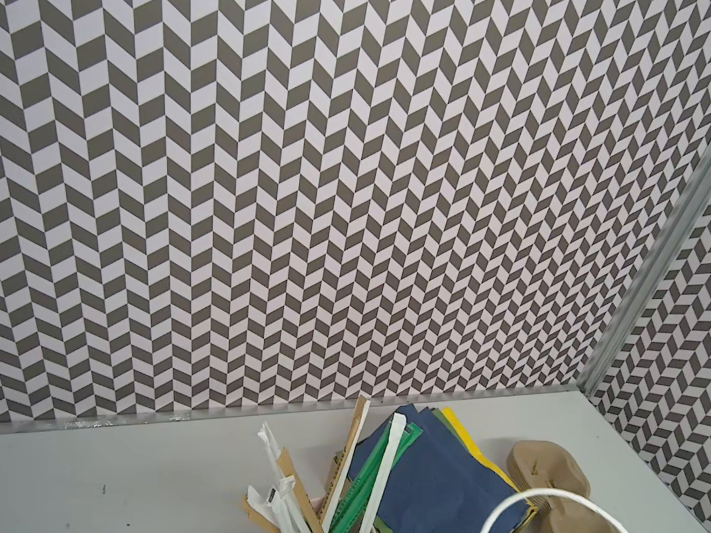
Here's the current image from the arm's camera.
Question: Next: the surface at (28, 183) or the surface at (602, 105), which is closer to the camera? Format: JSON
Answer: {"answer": "surface at (28, 183)"}

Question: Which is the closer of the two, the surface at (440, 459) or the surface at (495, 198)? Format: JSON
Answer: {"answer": "surface at (440, 459)"}

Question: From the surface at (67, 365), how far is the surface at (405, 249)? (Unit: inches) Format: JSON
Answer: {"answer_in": 19.0}

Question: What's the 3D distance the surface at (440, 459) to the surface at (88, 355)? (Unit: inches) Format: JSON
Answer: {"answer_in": 18.6}

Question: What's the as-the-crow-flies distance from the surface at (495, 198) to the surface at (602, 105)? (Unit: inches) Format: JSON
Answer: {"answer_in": 7.3}

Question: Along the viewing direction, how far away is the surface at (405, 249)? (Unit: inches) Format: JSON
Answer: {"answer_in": 26.2}

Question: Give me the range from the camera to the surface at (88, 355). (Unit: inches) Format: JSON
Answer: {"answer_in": 22.7}

